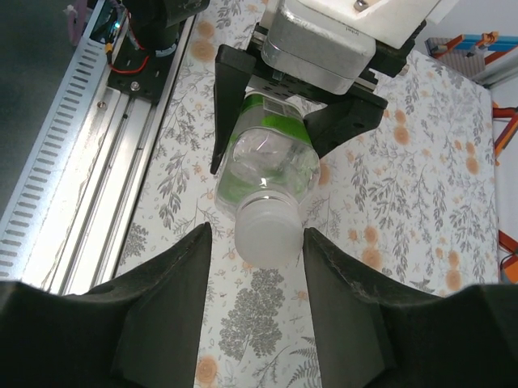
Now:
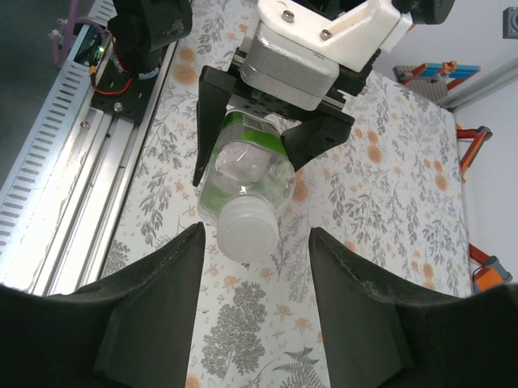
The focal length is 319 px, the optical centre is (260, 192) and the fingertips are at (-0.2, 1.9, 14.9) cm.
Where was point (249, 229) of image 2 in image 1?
[267, 228]
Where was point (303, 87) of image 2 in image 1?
[333, 68]
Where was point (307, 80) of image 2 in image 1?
[337, 59]
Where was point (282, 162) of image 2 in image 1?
[305, 150]
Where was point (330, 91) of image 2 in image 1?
[363, 72]
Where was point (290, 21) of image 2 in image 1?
out of view
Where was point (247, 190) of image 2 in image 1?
[267, 182]
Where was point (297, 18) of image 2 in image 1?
out of view
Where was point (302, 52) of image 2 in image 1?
[333, 27]
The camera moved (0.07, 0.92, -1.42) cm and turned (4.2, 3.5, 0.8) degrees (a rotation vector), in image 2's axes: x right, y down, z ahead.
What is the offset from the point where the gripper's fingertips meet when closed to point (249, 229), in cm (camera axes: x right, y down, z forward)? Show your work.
In image 1: (267, 228)
Lens distortion: small
With the camera's turn undone = (267, 228) rotated by (-4.2, -3.5, -0.8) degrees = (248, 252)
Disparity in y = 252 - 229 = 23 px
Pixels from centre = 252 - 192 = 60 px
Depth = (focal length * move down - pixels from centre * move ahead) / disparity = (319 * 0.92 - 60 * (-1.42)) / 23 = (293.48 - (-85.2)) / 23 = 378.68 / 23 = 16.5 cm
Right of the camera = (x - centre x) * depth / focal length = (249 - 260) * 16.5 / 319 = -0.6 cm
Down from the camera = (y - centre y) * depth / focal length = (229 - 192) * 16.5 / 319 = 1.9 cm
Offset = (right, down, depth) - fingertips = (-0.6, 1.9, 16.5) - (-0.2, 1.9, 14.9) = (-0.4, 0.0, 1.6) cm
Would closing now pinch that exact spot? maybe
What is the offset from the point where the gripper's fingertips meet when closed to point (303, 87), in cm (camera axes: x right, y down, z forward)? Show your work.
In image 1: (333, 68)
Lens distortion: small
With the camera's turn undone = (333, 68) rotated by (-4.2, -3.5, -0.8) degrees = (310, 95)
Disparity in y = 95 - 87 = 8 px, too small to triangulate
Depth ≈ 15.1 cm
Right of the camera = (x - centre x) * depth / focal length = (303 - 260) * 15.1 / 319 = 2.0 cm
Down from the camera = (y - centre y) * depth / focal length = (87 - 192) * 15.1 / 319 = -5.0 cm
Offset = (right, down, depth) - fingertips = (2.0, -5.0, 15.1) - (-0.2, 1.9, 14.9) = (2.2, -6.9, 0.2) cm
Would closing now pinch that exact spot? no
